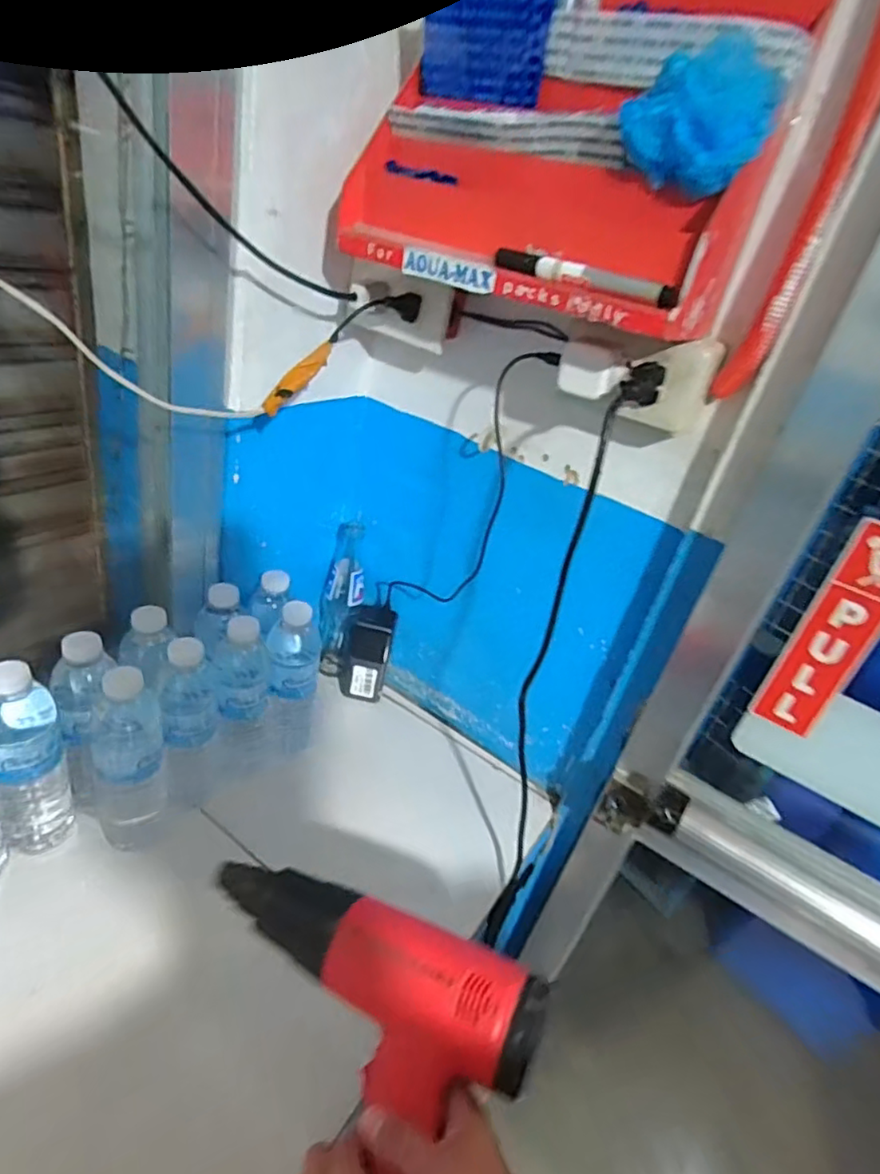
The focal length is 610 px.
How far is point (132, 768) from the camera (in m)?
0.55
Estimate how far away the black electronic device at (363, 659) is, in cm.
84.4
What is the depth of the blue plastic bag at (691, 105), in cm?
40.7
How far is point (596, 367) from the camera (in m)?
0.51
